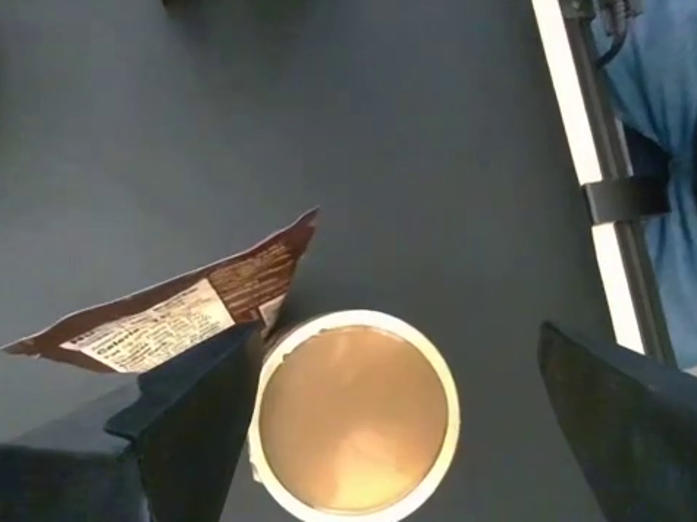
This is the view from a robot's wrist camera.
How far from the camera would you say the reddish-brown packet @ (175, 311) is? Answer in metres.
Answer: around 0.137 metres
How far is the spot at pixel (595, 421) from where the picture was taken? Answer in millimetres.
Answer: around 84 millimetres
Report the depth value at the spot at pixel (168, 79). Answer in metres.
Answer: around 0.247 metres
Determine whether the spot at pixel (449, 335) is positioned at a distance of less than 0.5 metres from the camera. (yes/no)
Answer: yes
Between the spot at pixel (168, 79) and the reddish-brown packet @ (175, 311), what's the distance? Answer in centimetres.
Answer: around 16.1 centimetres
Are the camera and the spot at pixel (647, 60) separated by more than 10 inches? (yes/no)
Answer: yes
